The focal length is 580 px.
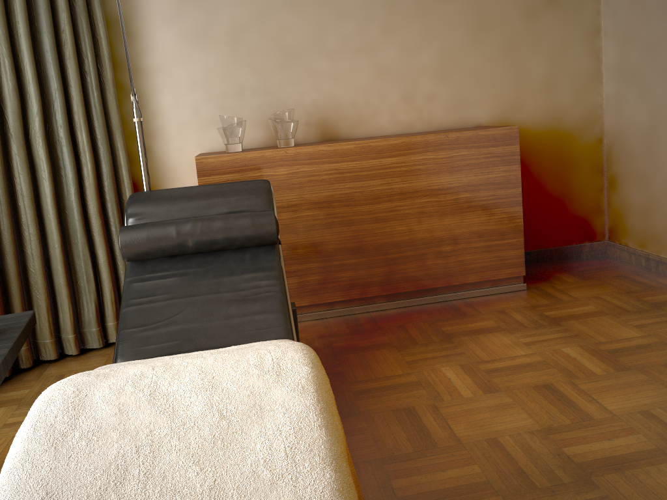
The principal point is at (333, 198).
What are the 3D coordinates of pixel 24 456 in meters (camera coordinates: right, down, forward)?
(-0.55, 0.46, 1.03)

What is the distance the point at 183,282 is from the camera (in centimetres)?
205

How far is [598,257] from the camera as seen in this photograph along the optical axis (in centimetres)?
366

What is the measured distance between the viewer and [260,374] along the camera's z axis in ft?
3.93

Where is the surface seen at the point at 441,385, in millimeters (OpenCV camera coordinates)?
(406, 699, 2152)

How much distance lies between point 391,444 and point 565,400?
64cm

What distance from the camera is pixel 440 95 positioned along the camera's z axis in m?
3.39

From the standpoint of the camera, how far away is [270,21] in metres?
3.18

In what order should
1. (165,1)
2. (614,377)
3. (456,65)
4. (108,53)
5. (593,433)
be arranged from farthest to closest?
(456,65), (165,1), (108,53), (614,377), (593,433)

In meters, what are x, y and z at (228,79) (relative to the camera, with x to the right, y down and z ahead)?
(-0.58, -0.66, 3.18)

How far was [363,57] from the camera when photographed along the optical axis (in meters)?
3.29

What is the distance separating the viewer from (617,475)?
61.2 inches

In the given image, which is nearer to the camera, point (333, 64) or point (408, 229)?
point (408, 229)

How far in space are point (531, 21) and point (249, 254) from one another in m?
2.33

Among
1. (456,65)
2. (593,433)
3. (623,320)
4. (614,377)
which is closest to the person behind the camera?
(593,433)

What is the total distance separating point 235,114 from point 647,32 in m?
2.30

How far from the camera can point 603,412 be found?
1868mm

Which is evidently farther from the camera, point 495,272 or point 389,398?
point 495,272

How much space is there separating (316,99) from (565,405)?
6.69ft

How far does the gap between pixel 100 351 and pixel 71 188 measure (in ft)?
2.64

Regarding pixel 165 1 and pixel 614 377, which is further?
pixel 165 1

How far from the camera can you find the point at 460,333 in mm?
2627

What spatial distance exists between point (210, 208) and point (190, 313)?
0.46m
